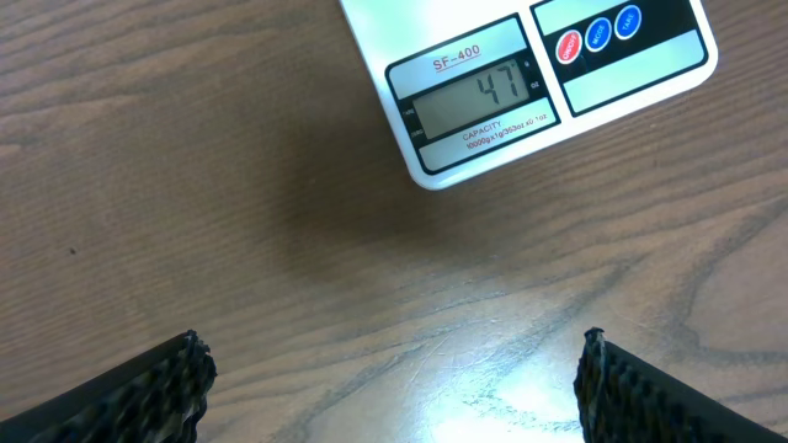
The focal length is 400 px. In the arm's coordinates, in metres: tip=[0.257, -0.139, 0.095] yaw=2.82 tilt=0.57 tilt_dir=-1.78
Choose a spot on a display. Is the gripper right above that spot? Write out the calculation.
Display: pixel (480, 105)
Spot straight below the gripper: (406, 312)
Error right in the picture ≈ 0.034 m
Error up in the picture ≈ 0.097 m
Picture right, in the arm's axes = (cos(yaw), sin(yaw)) = (cos(2.82), sin(2.82)) = (-0.949, 0.316)
Picture up, in the arm's axes = (-sin(yaw), cos(yaw)) = (-0.316, -0.949)
Move = error right × picture right + error up × picture up = 0.034 × (-0.949, 0.316) + 0.097 × (-0.316, -0.949) = (-0.063, -0.081) m
New position = tip + move = (0.257, -0.139) + (-0.063, -0.081) = (0.194, -0.220) m
Length of the move = √((-0.063)² + (-0.081)²) = 0.103 m
Lined up (within 0.02 m)? 0.103 ≥ 0.02, so no
